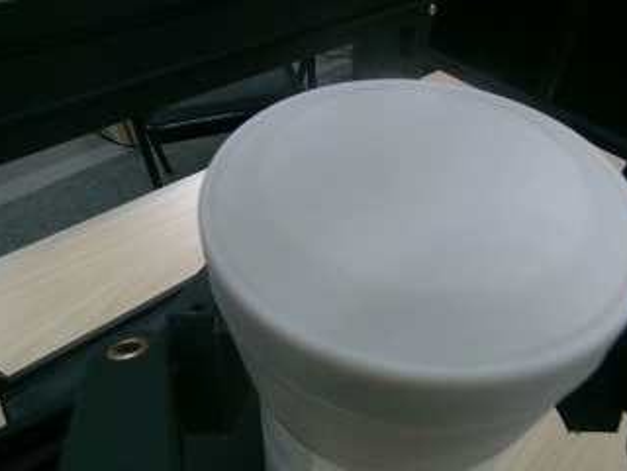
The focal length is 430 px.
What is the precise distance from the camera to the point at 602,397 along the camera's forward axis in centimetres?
7.3

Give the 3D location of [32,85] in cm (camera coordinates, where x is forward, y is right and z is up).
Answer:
(18.2, -11.5, 6.1)

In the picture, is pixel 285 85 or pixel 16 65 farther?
pixel 285 85

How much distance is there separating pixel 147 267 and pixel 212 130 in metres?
0.637

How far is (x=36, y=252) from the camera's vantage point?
0.353 meters

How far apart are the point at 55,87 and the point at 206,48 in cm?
6.8

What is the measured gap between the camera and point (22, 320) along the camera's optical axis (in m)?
0.307

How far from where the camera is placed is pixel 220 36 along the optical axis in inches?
8.34

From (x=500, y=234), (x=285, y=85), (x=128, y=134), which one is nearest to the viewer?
(x=500, y=234)

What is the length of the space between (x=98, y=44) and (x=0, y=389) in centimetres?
21.0

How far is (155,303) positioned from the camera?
0.983ft

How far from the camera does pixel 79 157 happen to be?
1.498 m

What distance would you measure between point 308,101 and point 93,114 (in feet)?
0.522

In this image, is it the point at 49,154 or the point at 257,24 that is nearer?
the point at 257,24

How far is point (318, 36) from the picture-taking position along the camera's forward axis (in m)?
0.246

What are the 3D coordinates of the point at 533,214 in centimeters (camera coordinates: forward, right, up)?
(6.2, 3.3, 0.3)

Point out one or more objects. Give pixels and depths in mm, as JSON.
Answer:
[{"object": "white-lidded jar", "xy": [426, 265], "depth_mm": 56}]

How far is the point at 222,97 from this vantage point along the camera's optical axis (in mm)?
939
